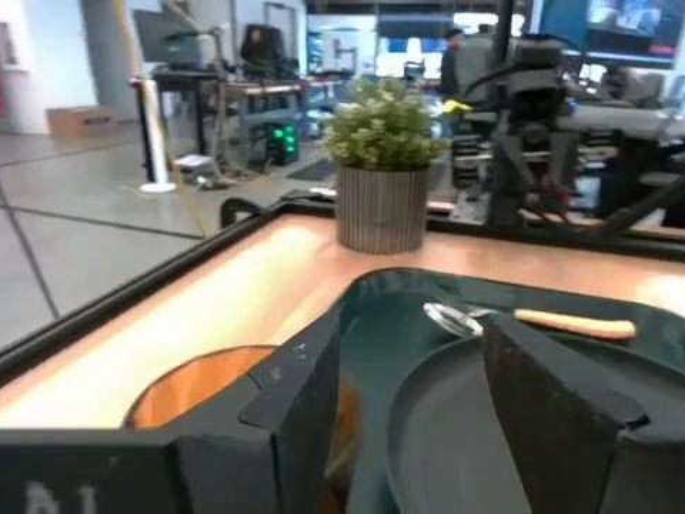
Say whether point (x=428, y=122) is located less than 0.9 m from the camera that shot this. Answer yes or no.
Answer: yes
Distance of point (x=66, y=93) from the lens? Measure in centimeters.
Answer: ~627.5 cm
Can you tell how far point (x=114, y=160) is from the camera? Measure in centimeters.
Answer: ~573.3 cm
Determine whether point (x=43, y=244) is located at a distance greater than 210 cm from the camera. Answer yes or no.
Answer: yes
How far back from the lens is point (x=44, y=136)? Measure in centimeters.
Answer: ~648.1 cm
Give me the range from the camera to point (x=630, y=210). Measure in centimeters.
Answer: ~69.0 cm
